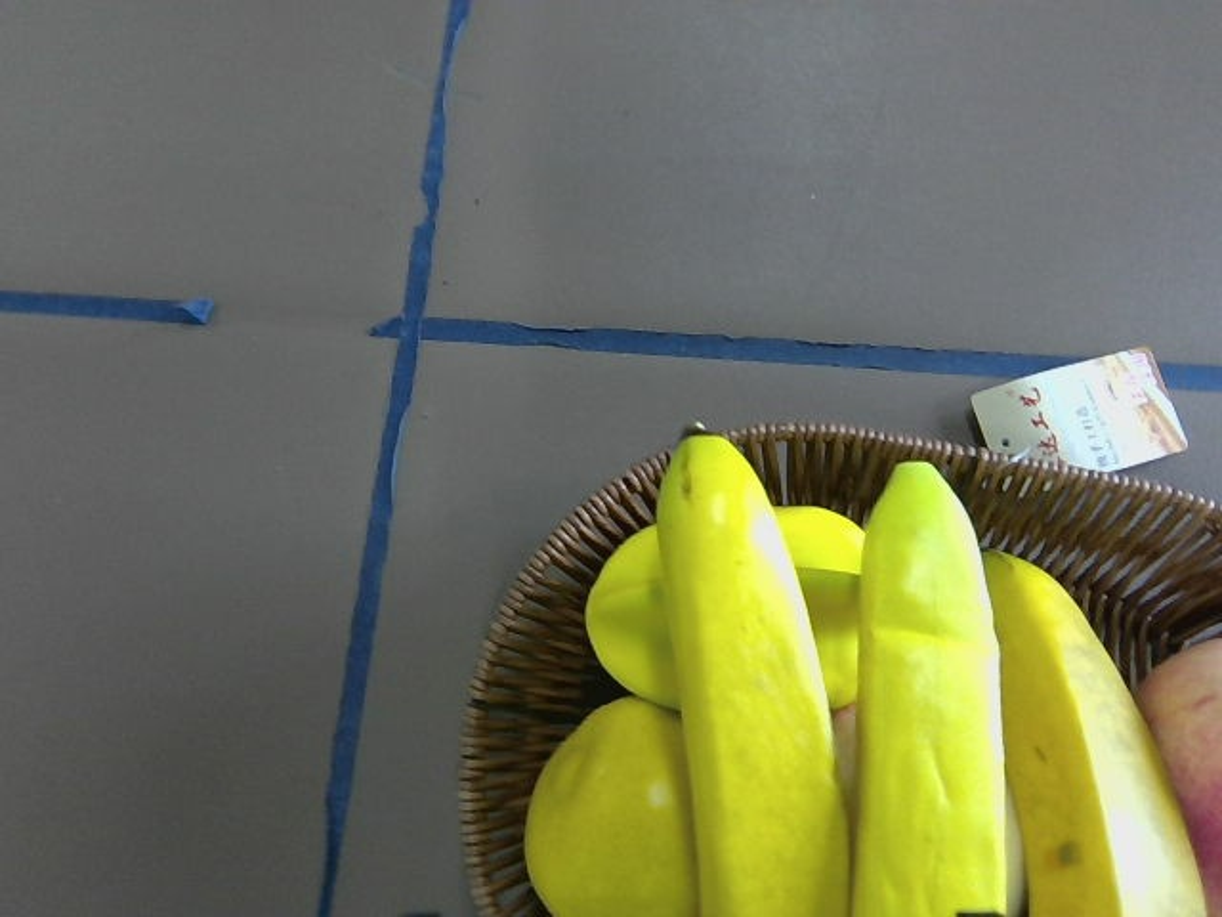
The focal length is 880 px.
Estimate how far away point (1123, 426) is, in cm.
32.7
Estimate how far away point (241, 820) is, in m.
0.35
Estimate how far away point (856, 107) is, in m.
0.37
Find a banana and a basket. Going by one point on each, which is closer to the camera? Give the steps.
Banana: pixel (770, 820), depth ≈ 21.9 cm
Basket: pixel (1131, 545), depth ≈ 29.9 cm
Depths: 21.9 < 29.9
Answer: banana
